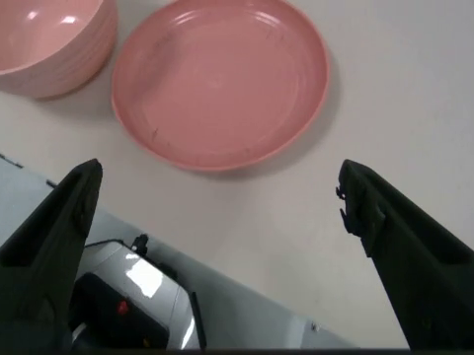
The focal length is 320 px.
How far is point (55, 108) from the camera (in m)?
0.28
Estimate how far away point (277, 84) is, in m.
0.26
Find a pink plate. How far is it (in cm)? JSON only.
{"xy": [219, 81], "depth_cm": 26.9}
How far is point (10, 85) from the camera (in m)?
0.23
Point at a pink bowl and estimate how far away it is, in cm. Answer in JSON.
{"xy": [23, 40], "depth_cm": 30.8}
